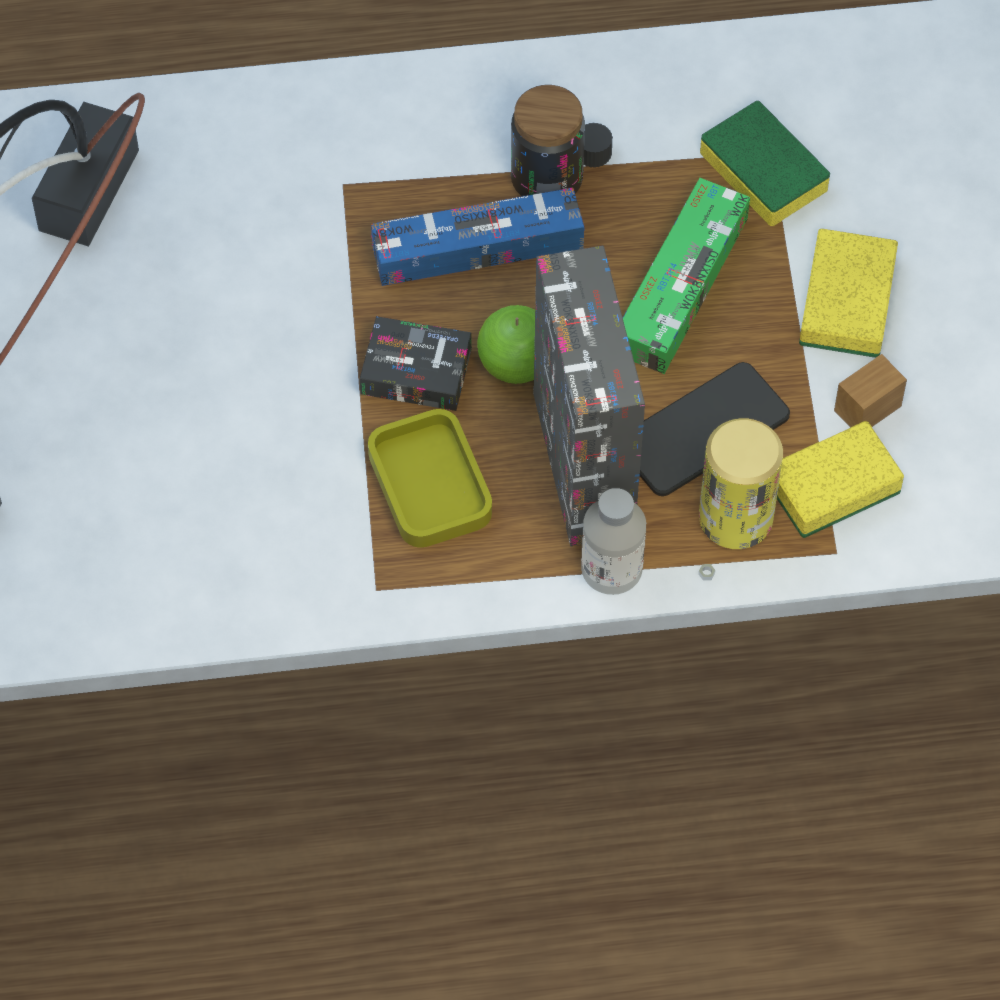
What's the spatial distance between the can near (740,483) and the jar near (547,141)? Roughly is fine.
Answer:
0.4 meters.
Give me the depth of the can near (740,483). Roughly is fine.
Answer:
2.7 meters.
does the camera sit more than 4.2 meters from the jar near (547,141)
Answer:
No.
